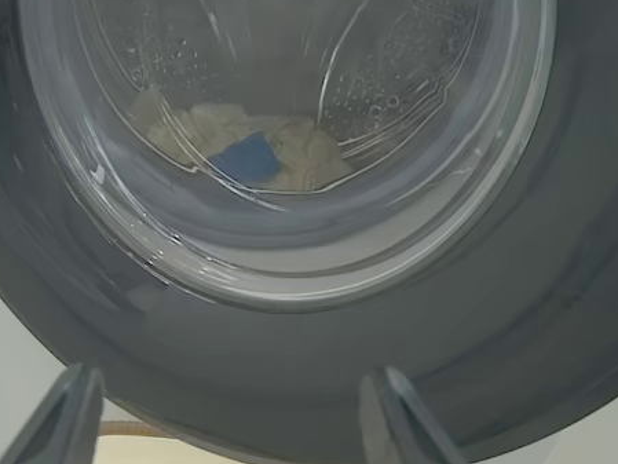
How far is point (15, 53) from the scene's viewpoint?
42.9 centimetres

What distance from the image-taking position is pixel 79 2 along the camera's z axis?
0.434 meters

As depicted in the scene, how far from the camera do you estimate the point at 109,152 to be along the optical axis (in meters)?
0.469

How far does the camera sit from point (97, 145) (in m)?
0.468

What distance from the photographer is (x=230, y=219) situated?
1.578 feet

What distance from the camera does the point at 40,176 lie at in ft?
1.475
